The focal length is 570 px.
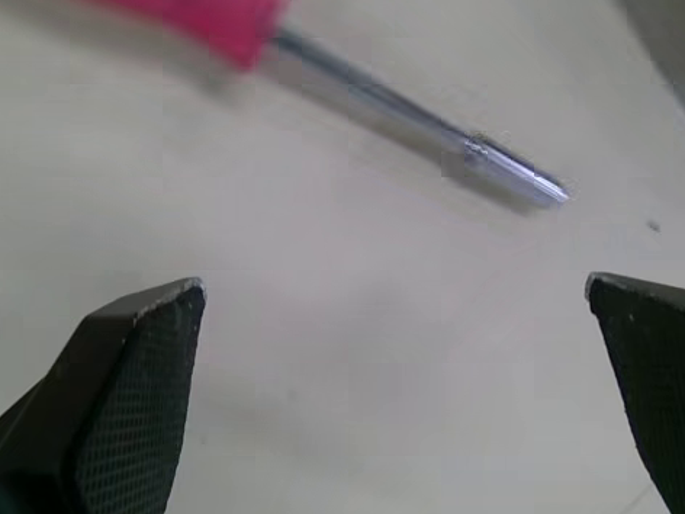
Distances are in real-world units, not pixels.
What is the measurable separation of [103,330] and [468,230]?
0.10 meters

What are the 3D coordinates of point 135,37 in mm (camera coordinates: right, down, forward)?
(-40, -43, 109)

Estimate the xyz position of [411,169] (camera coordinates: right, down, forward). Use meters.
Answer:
(0.017, -0.022, 0.139)

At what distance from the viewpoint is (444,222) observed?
5.88 inches

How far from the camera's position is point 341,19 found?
0.12 metres

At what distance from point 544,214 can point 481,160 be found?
0.091 feet

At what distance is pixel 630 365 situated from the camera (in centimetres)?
8.9

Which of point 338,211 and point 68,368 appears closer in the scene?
point 68,368

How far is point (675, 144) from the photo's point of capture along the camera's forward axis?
0.15m

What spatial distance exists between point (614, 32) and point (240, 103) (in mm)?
90

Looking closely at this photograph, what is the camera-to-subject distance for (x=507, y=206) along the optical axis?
15.2cm

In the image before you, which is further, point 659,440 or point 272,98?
point 272,98

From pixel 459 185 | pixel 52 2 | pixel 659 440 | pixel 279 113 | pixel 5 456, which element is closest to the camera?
pixel 5 456

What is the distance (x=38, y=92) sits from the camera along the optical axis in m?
0.11

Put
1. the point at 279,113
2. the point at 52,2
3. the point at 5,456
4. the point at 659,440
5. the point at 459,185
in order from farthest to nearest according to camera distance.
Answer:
the point at 459,185 > the point at 279,113 > the point at 52,2 > the point at 659,440 > the point at 5,456

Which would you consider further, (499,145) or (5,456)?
(499,145)

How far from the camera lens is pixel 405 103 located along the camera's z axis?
13.1cm

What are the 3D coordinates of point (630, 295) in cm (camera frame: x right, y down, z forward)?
(4.4, 0.6, 8.6)

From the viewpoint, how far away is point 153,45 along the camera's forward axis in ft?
0.36

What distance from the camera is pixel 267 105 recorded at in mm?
123
